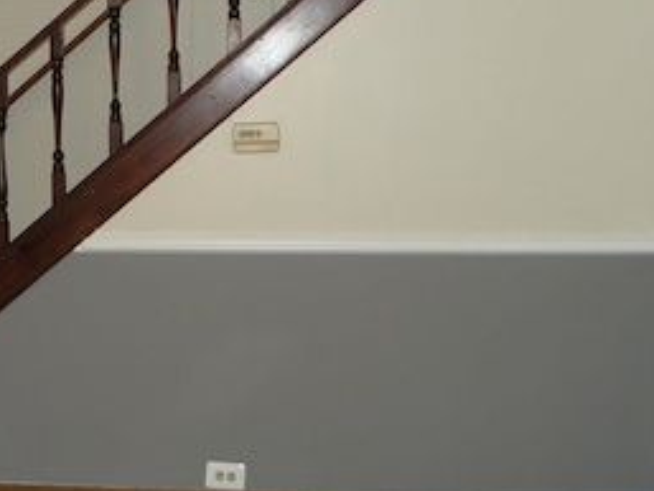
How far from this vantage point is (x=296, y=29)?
3.81m

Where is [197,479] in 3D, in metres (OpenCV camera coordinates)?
(-0.45, 0.80, 4.03)

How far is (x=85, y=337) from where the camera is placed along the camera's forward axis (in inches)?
154

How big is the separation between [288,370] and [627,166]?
4.27 ft

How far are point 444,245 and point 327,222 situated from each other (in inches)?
15.4

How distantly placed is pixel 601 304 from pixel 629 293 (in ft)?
0.31

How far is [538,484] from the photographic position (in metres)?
4.13

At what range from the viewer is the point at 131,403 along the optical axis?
397 cm

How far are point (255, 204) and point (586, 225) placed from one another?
1.09 metres

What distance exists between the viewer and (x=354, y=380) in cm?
402

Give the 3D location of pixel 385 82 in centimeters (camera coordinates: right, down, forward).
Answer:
(19, -54, 390)

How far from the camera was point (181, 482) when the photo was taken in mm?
4027

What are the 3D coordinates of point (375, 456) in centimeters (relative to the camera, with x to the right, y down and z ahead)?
(15, 71, 407)

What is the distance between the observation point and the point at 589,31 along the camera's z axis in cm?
394

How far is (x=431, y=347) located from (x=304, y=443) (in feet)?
1.77

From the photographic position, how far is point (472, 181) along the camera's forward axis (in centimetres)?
399

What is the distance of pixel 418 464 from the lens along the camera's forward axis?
13.4 ft

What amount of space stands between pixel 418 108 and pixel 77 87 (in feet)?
4.61
